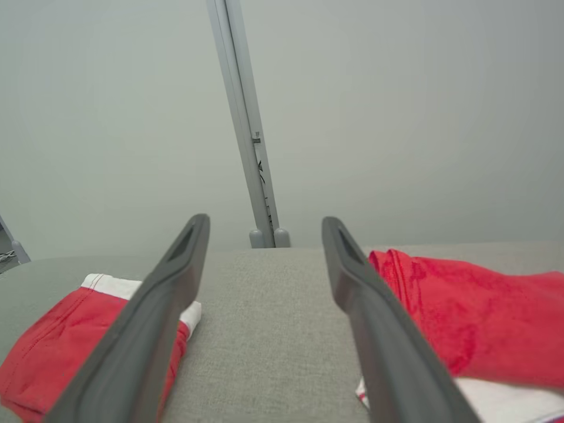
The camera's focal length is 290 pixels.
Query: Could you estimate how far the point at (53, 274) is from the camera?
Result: The camera sees the point at (53, 274) at a depth of 49.5 centimetres.
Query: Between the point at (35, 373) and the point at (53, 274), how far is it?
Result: The vector from the point at (53, 274) to the point at (35, 373) has a length of 33.7 centimetres.
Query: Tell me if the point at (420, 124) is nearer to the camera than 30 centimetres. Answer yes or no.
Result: no
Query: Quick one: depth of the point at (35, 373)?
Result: The z-distance from the camera to the point at (35, 373) is 22.7 centimetres.
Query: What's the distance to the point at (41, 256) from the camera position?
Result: The point at (41, 256) sits 106.6 centimetres from the camera.
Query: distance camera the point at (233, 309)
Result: Looking through the camera, the point at (233, 309) is about 33.3 centimetres away.
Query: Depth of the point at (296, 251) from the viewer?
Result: Seen from the camera, the point at (296, 251) lies at a depth of 45.6 centimetres.
